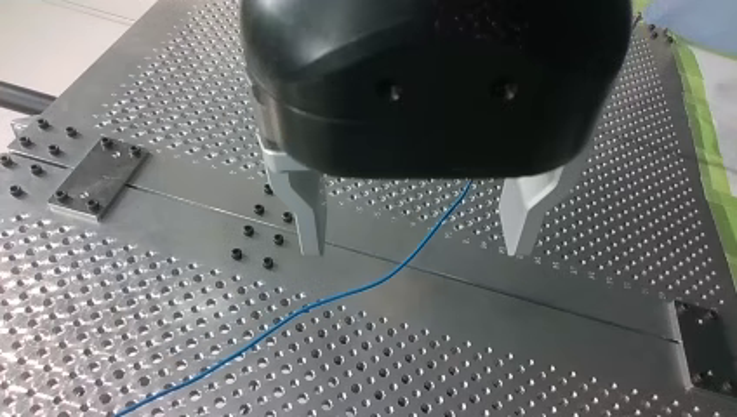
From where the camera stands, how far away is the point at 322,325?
0.467 meters

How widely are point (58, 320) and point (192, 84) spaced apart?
1.078 ft

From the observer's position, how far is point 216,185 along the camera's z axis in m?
0.545

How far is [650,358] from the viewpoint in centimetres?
51.4

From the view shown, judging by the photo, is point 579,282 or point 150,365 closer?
point 150,365

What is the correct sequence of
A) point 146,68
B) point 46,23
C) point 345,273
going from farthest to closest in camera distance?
point 46,23 → point 146,68 → point 345,273

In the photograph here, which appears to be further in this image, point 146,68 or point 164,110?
point 146,68

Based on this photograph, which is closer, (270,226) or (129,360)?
(129,360)

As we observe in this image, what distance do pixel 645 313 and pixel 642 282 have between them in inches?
1.65

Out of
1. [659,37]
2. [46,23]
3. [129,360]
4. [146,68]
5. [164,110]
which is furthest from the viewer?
[46,23]

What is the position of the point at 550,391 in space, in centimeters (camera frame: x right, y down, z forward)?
(15.6, 14.8, 47.1)

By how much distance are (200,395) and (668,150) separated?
68.7 cm

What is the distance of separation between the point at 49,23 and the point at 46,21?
0.53 inches

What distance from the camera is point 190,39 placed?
0.694 metres

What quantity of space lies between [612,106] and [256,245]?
585mm

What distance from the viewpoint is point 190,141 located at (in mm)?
578

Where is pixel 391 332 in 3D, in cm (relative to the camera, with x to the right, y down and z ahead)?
(1.6, 9.7, 47.7)

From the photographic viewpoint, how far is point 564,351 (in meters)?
0.500

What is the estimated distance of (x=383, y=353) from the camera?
0.462 metres

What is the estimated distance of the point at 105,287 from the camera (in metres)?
0.450

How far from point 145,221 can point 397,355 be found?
26.6 cm

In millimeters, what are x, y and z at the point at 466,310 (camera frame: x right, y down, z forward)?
(89, 82, 509)

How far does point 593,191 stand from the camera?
0.658 meters
